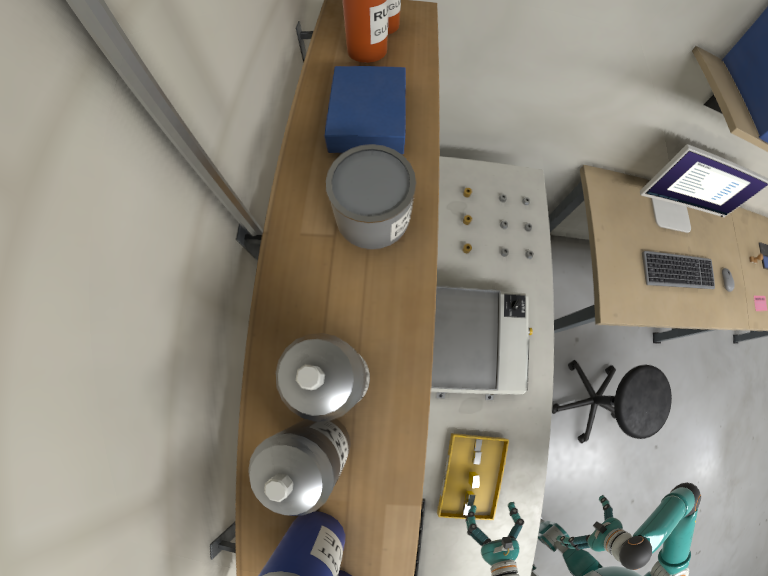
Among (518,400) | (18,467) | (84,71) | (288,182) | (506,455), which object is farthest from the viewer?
(518,400)

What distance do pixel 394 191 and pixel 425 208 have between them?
0.302 ft

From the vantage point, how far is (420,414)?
15.55 inches

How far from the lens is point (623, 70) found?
0.814 metres

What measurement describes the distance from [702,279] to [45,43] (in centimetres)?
187.5

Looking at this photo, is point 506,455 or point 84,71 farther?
point 506,455

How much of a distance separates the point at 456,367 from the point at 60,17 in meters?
0.950

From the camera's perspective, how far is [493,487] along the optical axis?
0.928 m

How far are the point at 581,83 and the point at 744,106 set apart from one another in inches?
20.01

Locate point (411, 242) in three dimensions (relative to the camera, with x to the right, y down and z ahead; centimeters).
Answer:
(3.3, -5.4, 44.2)

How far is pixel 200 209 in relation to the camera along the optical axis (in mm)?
343

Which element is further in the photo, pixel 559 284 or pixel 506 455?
pixel 559 284

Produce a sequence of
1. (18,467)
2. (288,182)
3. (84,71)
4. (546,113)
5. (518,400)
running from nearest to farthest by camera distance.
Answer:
(18,467)
(84,71)
(288,182)
(518,400)
(546,113)

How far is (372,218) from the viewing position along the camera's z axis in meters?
0.359

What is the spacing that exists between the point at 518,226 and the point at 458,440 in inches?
26.31

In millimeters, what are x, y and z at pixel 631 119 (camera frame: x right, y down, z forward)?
(852, -580, 1005)

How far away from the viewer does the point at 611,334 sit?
1.915 meters

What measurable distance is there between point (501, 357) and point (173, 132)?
906mm

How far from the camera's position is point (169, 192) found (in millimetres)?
282

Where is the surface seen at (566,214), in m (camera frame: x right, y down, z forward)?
(0.859, -0.346, 1.602)

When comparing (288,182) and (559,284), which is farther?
(559,284)

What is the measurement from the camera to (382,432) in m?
0.390

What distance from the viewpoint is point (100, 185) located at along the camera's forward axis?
193 millimetres
